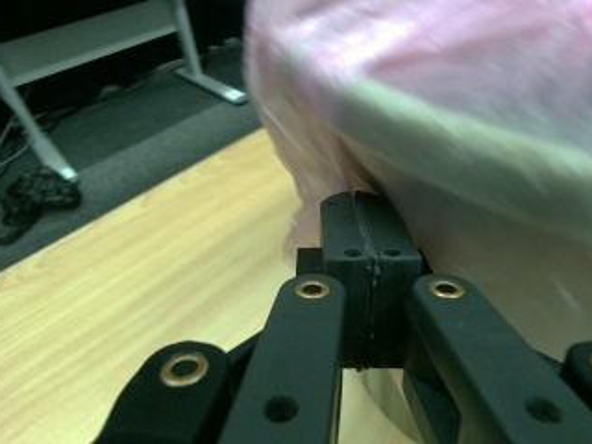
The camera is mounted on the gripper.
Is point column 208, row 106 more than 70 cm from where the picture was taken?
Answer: yes
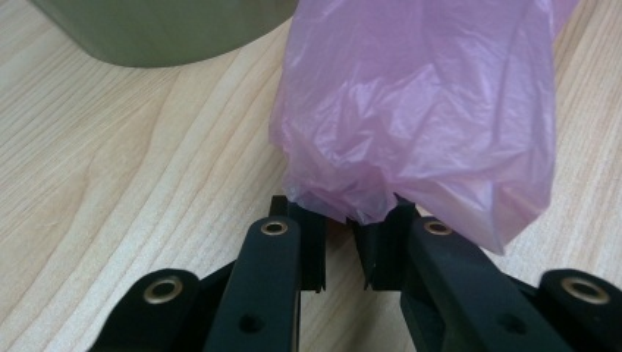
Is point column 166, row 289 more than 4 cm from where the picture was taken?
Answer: yes
